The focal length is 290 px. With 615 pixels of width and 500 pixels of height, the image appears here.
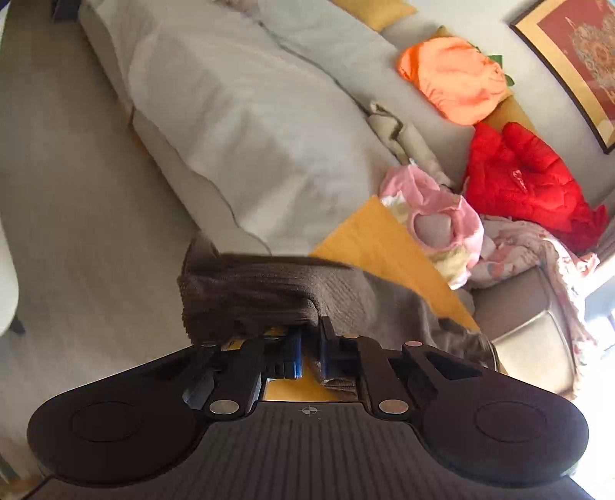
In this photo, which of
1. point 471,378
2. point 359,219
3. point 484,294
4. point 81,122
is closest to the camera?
point 471,378

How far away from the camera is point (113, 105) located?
787mm

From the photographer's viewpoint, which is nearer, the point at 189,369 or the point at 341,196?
the point at 189,369

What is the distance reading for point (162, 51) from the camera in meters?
0.53

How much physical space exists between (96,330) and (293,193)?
51.5 cm

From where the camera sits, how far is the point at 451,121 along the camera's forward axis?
2.671ft

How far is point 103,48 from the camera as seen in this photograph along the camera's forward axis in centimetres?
66.6

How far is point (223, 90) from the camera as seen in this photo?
0.50m

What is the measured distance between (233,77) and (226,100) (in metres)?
0.08

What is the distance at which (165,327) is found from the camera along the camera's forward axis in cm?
59.8

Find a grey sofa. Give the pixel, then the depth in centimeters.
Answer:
(250, 115), 49.5 centimeters

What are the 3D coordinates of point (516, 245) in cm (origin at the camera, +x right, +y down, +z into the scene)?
(49.9, -2.2, 55.9)

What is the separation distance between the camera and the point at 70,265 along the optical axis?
0.51 m

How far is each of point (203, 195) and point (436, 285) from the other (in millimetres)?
522

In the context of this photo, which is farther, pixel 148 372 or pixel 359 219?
pixel 359 219

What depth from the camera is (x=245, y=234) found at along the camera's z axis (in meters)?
0.58

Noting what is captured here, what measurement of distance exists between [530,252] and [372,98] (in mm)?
705

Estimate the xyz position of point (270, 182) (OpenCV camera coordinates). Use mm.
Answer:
(-68, -133, 511)
